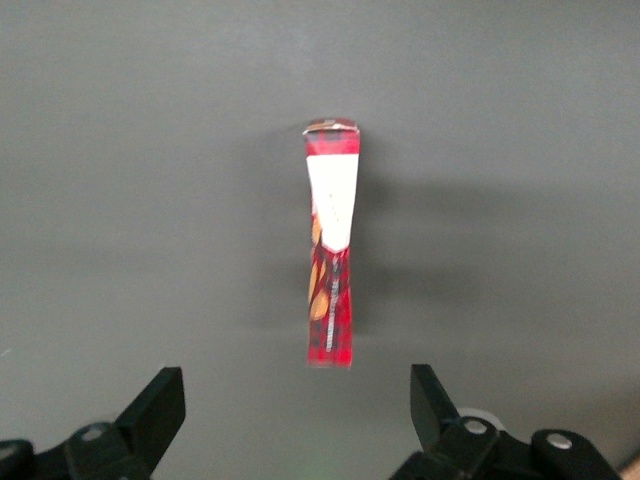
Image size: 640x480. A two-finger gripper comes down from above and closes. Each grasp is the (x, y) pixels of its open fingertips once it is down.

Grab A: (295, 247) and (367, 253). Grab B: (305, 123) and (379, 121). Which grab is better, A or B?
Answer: A

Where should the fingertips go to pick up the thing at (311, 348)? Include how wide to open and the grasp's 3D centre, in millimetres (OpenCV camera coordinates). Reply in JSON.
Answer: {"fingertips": [[302, 248], [360, 249]], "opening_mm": 51, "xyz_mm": [8, 3, 344]}

